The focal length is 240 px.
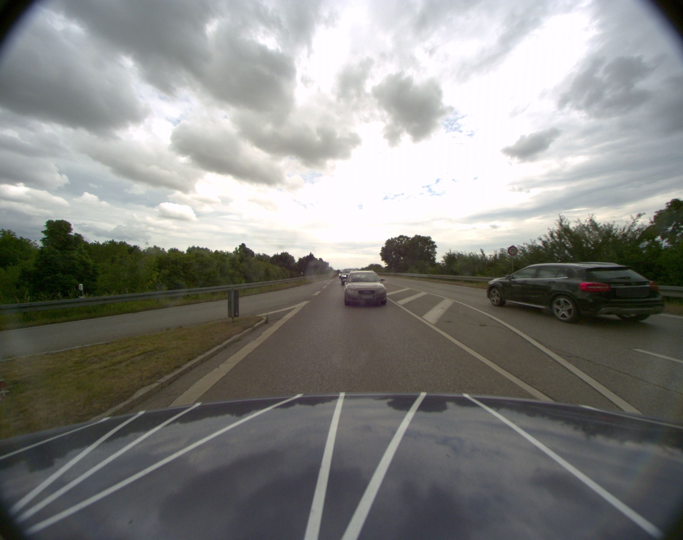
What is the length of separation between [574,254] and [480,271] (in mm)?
8176

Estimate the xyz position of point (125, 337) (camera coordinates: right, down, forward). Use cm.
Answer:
(-591, 175, 653)

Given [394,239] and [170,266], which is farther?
[394,239]

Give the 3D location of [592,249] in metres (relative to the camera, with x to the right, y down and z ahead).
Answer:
(11.98, -1.14, 11.52)

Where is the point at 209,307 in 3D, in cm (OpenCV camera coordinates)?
(-657, 171, 1180)

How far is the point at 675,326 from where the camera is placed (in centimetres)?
405

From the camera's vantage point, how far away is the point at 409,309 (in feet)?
30.5

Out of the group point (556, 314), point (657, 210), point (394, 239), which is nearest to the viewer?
point (556, 314)

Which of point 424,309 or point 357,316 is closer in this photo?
point 357,316

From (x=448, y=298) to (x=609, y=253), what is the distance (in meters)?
6.45

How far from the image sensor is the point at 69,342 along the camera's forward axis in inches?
244

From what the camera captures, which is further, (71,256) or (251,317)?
(71,256)

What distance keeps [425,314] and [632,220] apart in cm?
1118

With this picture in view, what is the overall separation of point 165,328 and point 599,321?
1114 centimetres

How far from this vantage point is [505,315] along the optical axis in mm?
7743

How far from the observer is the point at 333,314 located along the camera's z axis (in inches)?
347

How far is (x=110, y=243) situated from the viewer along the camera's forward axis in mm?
54588

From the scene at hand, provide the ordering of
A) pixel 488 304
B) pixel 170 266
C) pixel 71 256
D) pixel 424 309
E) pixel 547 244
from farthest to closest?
pixel 170 266, pixel 71 256, pixel 547 244, pixel 488 304, pixel 424 309

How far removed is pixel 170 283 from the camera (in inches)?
783

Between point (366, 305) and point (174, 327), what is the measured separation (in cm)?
694

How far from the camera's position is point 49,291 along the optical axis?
16595mm

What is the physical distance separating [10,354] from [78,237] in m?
18.2

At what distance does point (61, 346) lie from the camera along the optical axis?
583cm
